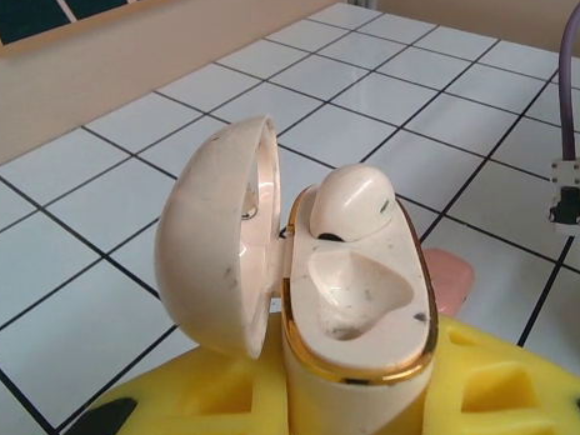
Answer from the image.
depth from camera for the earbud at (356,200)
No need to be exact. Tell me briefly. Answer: 0.09 meters.
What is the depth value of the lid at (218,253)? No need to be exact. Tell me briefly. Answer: I'd say 0.06 meters.
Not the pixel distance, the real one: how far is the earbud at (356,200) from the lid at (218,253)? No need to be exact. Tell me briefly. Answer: Best guess: 0.03 meters.
